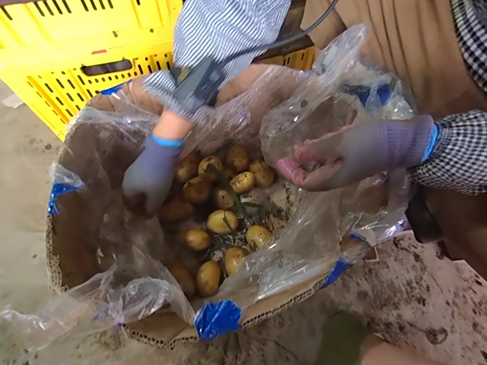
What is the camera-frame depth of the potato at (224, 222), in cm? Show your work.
Edges: (206, 222), (238, 222)
Physical size across the view ≈ 7.1 cm
Size in pixels = 238 − 206 = 32 px
Focal length ≈ 220 px
Distance = focal length × physical size / size in pixels = 220 × 7.1 / 32 = 48.8 cm
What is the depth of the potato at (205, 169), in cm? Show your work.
Edges: (217, 156), (200, 176)
Physical size across the view ≈ 5.8 cm
Size in pixels = √((217 − 200)² + (176 − 156)²) = 26 px
Distance = focal length × physical size / size in pixels = 220 × 5.8 / 26 = 49.1 cm
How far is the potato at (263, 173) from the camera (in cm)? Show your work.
Edges: (254, 160), (268, 186)
Physical size across the view ≈ 7.2 cm
Size in pixels = √((268 − 254)² + (186 − 160)²) = 30 px
Distance = focal length × physical size / size in pixels = 220 × 7.2 / 30 = 52.8 cm
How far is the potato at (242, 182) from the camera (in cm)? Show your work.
Edges: (233, 189), (254, 175)
Physical size across the view ≈ 5.6 cm
Size in pixels = √((254 − 233)² + (189 − 175)²) = 25 px
Distance = focal length × physical size / size in pixels = 220 × 5.6 / 25 = 49.3 cm
